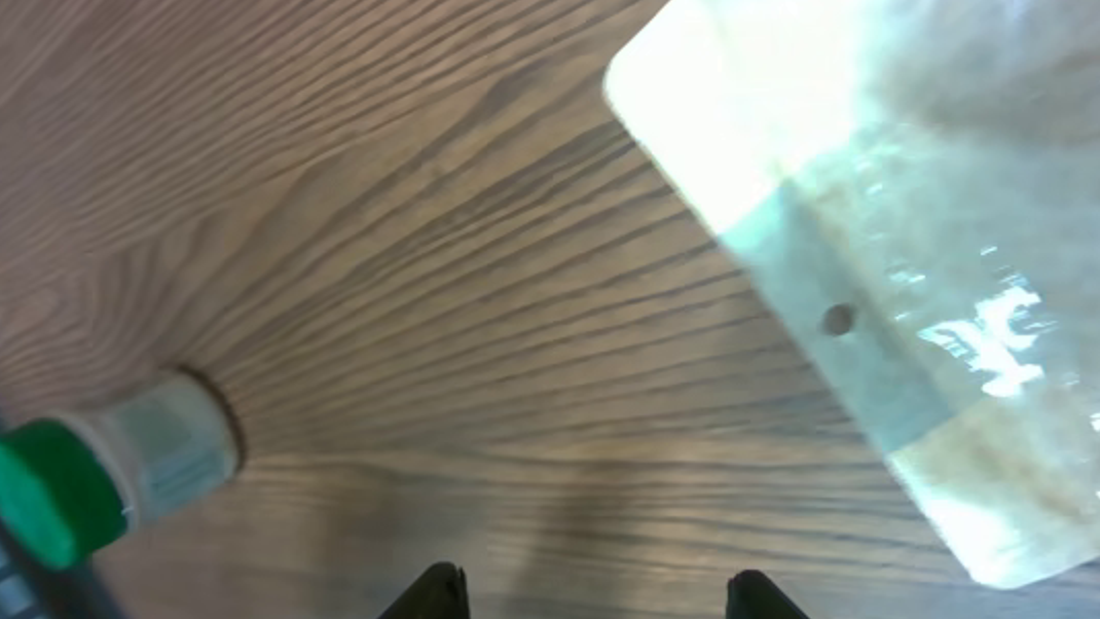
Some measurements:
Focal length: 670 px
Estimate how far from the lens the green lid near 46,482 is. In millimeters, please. Looks like 279 mm.
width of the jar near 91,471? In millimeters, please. The jar near 91,471: about 60 mm.
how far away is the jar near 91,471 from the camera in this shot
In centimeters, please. Depth: 29.0 cm.
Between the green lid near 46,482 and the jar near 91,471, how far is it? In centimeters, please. 1.5 cm or so.
